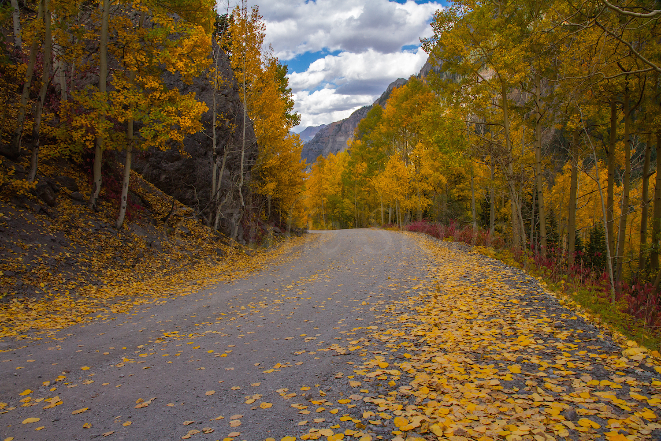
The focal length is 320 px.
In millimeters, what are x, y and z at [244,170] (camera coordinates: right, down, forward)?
(-4695, -2715, 17516)

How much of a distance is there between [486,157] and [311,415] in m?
11.1

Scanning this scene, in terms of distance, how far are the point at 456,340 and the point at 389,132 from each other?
25.3m

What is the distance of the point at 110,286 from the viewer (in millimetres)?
7508

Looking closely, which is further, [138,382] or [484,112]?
[484,112]

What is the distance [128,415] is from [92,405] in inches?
19.3

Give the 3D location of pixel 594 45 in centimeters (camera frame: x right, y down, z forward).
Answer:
(587, -389, 711)

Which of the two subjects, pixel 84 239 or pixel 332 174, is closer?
pixel 84 239

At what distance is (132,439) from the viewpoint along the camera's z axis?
2.58 m

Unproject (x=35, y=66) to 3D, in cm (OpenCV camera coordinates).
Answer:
(-898, -467, 973)

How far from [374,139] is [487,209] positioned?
39.6 feet

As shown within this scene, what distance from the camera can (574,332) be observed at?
13.4 ft

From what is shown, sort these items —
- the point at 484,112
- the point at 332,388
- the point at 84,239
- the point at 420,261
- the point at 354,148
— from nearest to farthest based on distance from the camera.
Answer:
the point at 332,388
the point at 84,239
the point at 420,261
the point at 484,112
the point at 354,148

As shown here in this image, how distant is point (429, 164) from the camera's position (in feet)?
73.8

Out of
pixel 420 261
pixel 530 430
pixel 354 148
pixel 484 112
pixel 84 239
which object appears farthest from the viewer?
pixel 354 148

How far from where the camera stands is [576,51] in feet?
26.5

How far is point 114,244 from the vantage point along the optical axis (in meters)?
8.81

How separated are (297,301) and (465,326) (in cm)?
347

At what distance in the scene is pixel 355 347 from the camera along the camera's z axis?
4.31 meters

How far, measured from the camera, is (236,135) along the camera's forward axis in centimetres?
1669

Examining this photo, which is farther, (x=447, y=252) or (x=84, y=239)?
(x=447, y=252)

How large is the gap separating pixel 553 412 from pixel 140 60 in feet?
38.7

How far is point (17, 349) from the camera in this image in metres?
4.34
